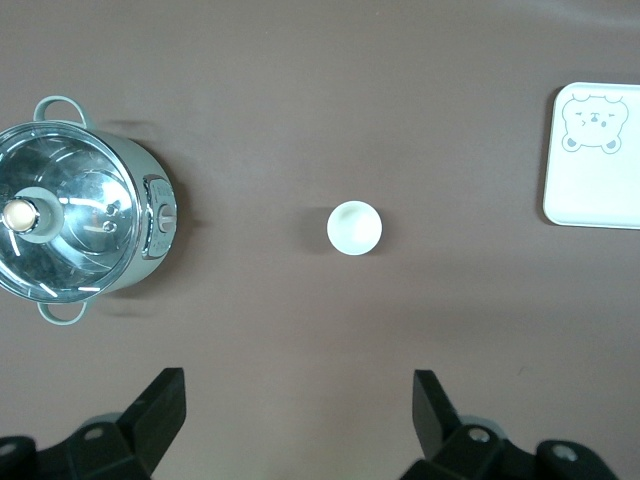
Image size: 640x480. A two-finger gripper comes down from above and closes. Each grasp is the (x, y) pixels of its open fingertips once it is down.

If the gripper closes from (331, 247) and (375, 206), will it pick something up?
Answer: Yes

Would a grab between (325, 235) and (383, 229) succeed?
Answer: Yes

